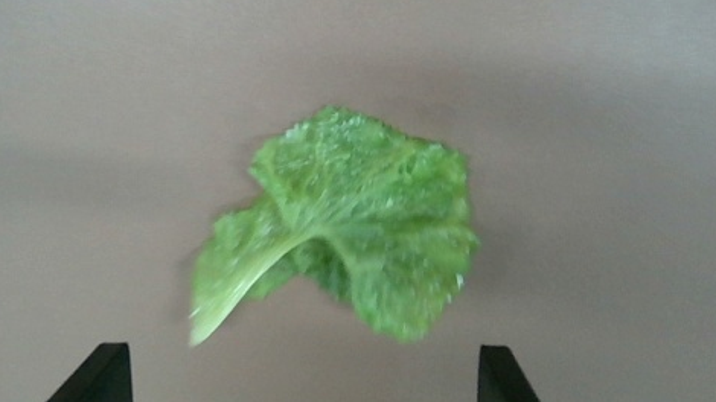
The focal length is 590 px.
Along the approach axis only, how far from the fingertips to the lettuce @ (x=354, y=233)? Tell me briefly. Around 152 mm to go.
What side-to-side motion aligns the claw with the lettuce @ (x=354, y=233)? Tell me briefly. Maybe 17 mm right.
